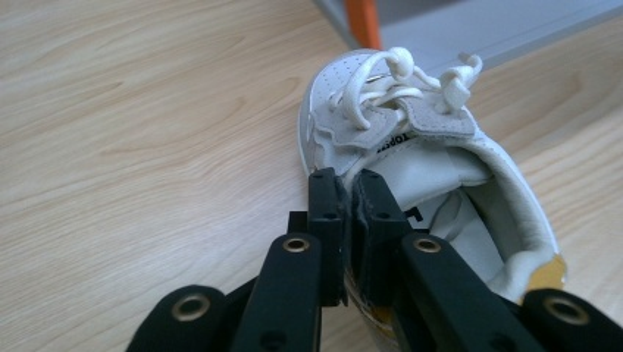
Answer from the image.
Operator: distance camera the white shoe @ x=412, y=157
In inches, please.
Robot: Approximately 4.5 in.
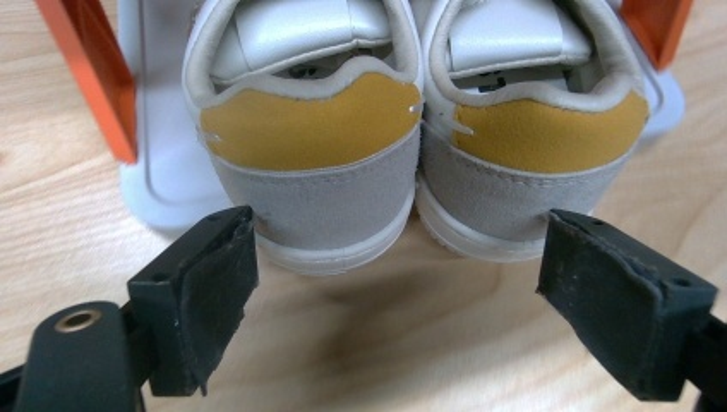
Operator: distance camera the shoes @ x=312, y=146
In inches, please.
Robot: Approximately 2.8 in.
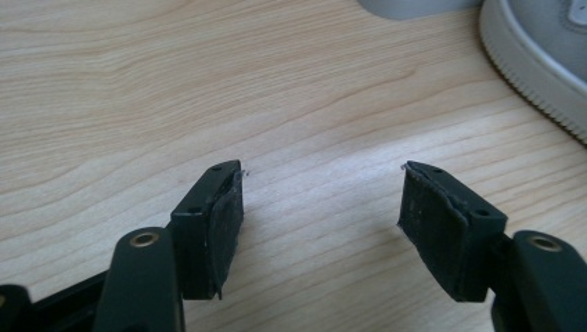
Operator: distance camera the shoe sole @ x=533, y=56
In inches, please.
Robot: Approximately 5.4 in.
